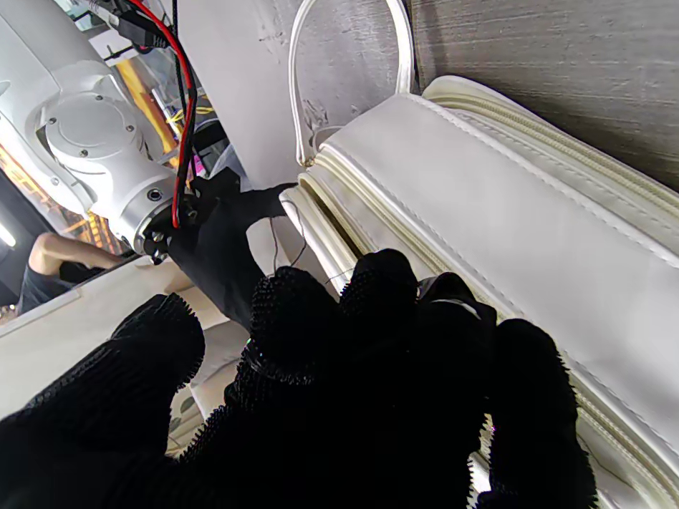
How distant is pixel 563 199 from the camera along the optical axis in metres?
0.168

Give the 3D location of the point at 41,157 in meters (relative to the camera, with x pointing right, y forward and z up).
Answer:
(-0.255, 0.311, 0.084)

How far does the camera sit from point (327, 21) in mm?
298

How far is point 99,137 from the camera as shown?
31.2 centimetres

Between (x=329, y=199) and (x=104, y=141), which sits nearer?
(x=329, y=199)

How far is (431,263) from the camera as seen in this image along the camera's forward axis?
0.600 ft

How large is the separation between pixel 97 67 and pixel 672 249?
1.334ft

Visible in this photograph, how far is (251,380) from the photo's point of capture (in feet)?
0.325

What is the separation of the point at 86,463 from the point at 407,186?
0.571ft

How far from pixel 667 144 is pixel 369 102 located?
0.197 metres

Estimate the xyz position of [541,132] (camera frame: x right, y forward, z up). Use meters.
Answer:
(0.088, 0.185, 0.053)

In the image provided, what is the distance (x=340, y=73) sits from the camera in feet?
1.062

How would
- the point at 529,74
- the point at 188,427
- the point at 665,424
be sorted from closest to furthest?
the point at 665,424 < the point at 529,74 < the point at 188,427

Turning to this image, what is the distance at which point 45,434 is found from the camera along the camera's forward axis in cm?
7.1

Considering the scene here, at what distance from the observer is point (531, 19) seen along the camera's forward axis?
17.2 centimetres

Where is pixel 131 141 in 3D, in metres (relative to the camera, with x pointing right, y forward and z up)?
(-0.177, 0.319, 0.096)

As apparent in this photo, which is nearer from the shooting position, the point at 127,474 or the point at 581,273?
the point at 127,474

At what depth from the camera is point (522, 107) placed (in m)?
0.194

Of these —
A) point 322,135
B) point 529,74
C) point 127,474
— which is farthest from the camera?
point 322,135

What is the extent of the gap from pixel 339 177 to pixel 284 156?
381 mm

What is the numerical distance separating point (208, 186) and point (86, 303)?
625mm

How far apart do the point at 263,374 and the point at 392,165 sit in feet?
0.471
